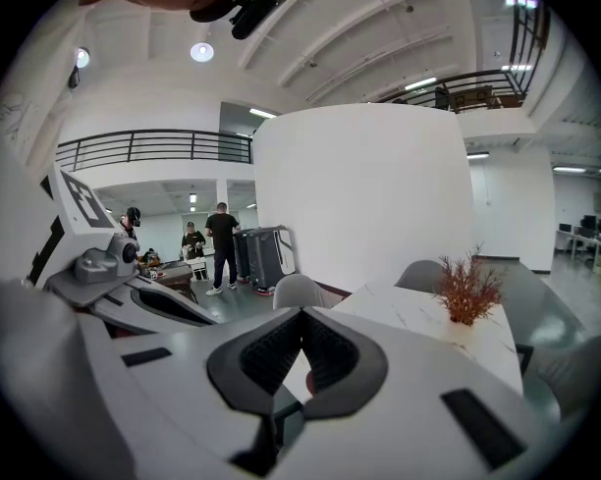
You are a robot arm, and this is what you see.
Which has the lower depth value, the dark machine at (262, 256) or the surface at (416, 294)? Format: JSON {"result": "surface at (416, 294)"}
Which has the lower depth value, the surface at (354, 213) or the surface at (258, 155)? Format: JSON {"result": "surface at (354, 213)"}
Which has the lower depth value, the surface at (374, 179) or the surface at (263, 304)? Format: JSON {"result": "surface at (374, 179)"}
Which has the lower depth value, the surface at (369, 240) or the surface at (336, 102)? Format: JSON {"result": "surface at (369, 240)"}
Distance of the dark machine at (262, 256) relative to the surface at (369, 240), in m? Round it. Format: JSON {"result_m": 1.7}
